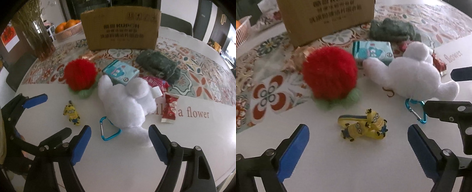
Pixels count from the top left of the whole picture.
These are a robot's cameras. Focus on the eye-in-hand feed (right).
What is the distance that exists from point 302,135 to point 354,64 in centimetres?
10.5

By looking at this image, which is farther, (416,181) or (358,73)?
(358,73)

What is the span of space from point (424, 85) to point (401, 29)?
0.517 feet

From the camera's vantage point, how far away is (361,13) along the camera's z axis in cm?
28.6

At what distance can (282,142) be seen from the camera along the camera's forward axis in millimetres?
81

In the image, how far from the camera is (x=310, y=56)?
0.493 ft

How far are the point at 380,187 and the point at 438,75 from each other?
0.165 meters

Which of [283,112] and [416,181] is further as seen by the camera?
[283,112]

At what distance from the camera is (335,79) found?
0.150 metres

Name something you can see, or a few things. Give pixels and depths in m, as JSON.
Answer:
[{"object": "yellow minion keychain", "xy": [364, 125], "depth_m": 0.132}, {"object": "red fluffy ball", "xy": [330, 72], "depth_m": 0.145}]

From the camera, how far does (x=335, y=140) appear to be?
0.161m

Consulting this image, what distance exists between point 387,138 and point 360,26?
0.288 metres

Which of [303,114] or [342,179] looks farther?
[303,114]

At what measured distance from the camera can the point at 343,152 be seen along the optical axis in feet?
0.500

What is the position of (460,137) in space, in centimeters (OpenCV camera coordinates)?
(16.2, 6.7, 14.5)

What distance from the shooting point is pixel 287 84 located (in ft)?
0.709

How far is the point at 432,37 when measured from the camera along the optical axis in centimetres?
28.6

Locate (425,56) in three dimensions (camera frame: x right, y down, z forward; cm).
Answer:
(10.1, -5.6, 16.0)
